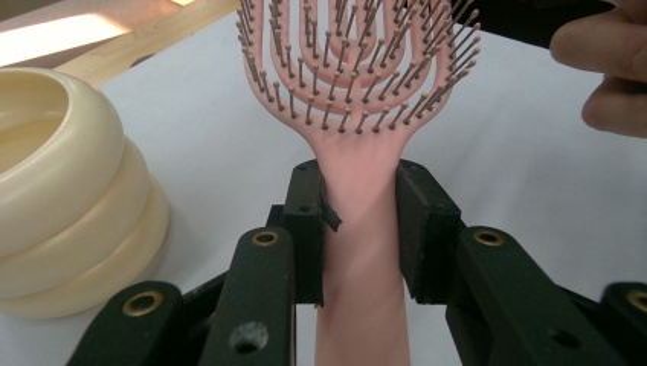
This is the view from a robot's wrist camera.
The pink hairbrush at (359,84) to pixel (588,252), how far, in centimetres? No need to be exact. 22 cm.
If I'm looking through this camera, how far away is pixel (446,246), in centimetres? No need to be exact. 7 cm.
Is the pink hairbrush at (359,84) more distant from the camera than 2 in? Yes.
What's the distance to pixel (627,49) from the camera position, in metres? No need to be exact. 0.12 m.
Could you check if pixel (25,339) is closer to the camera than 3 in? No.
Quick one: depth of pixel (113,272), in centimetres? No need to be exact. 18 cm.
